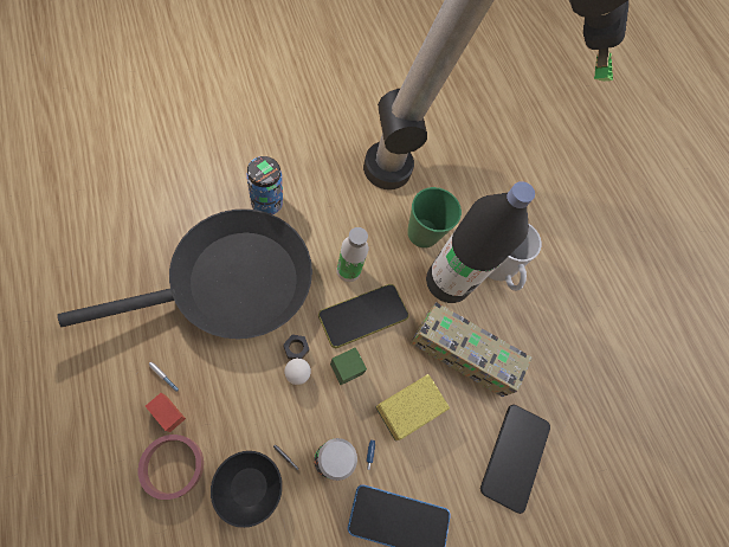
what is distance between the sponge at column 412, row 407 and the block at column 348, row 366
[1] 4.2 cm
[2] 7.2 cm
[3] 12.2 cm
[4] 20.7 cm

3

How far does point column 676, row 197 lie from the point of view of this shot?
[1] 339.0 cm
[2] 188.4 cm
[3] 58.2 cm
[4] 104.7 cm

4

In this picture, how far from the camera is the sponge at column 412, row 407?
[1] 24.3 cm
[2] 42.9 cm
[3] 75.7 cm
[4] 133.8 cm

3

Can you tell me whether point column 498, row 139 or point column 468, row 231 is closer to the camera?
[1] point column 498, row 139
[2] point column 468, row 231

2

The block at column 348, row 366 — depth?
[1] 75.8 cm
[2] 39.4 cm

1

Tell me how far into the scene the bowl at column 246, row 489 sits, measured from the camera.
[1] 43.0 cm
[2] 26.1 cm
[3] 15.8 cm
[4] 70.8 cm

4

